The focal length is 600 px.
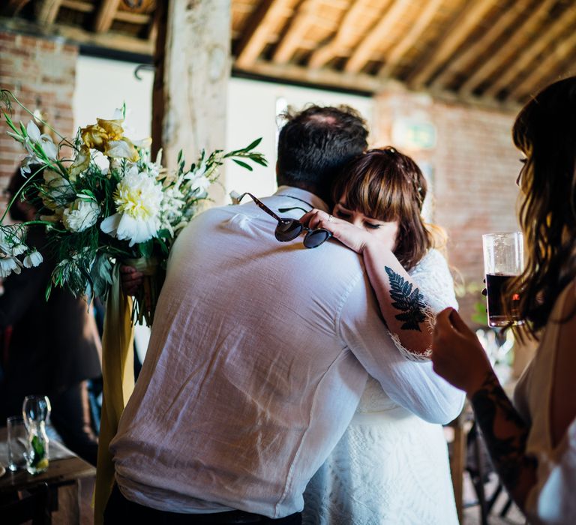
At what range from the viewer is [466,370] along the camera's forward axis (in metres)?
0.94

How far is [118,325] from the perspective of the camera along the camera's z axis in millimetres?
1712

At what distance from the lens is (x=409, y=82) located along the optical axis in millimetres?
6695

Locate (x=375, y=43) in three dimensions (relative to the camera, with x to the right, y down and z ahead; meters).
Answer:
(0.87, -2.17, 5.90)

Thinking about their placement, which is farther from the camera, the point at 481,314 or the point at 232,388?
the point at 481,314

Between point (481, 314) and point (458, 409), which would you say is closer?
point (458, 409)

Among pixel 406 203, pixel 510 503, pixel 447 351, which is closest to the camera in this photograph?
pixel 447 351

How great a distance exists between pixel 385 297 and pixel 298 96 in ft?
17.6

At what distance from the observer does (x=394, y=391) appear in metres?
1.19

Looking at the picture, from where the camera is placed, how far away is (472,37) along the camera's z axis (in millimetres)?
6285

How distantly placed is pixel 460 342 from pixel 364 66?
236 inches

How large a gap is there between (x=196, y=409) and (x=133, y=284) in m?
0.58

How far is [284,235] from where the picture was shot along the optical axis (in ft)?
3.90

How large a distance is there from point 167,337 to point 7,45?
4262 millimetres

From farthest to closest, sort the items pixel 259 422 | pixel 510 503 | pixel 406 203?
pixel 510 503
pixel 406 203
pixel 259 422

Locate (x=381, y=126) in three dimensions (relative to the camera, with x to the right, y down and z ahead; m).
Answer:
(1.05, -1.52, 6.66)

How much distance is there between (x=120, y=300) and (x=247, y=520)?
80 cm

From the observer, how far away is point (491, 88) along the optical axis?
7.14 meters

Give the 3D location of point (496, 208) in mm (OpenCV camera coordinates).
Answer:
(2607, -672, 7457)

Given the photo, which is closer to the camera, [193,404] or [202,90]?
[193,404]

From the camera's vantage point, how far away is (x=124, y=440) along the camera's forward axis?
1261 mm

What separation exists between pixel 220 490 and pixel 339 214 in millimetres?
691

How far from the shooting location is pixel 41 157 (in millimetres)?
1485
